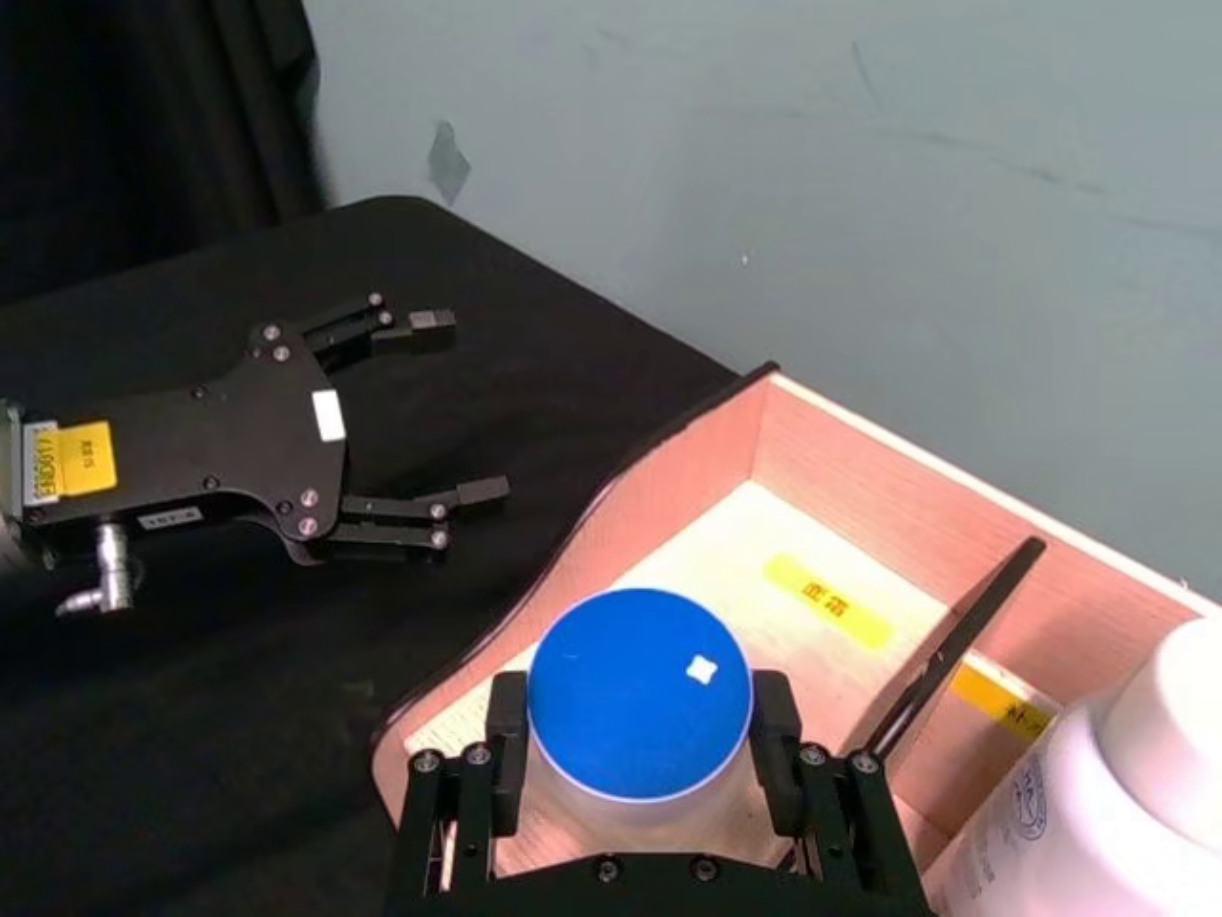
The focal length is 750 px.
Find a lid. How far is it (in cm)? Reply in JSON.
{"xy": [634, 694], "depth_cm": 15.5}
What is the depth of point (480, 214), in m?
0.69
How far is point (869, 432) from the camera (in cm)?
26.3
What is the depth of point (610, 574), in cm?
27.2
